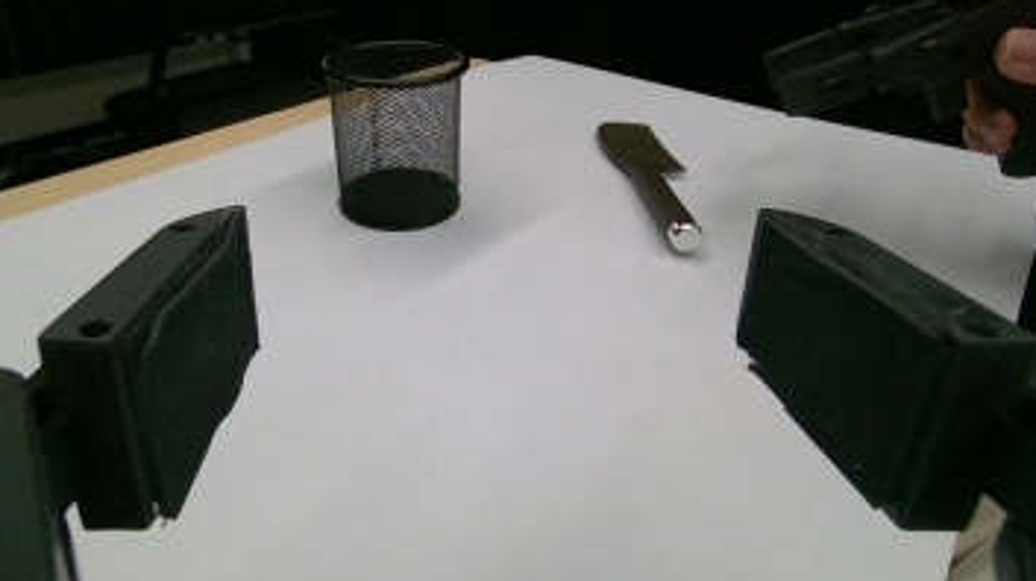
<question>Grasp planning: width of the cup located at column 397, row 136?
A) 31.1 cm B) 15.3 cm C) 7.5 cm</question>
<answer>C</answer>
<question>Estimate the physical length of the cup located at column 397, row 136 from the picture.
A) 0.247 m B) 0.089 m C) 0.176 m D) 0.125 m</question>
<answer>D</answer>
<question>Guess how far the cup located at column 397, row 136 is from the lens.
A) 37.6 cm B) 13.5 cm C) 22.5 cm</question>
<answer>A</answer>
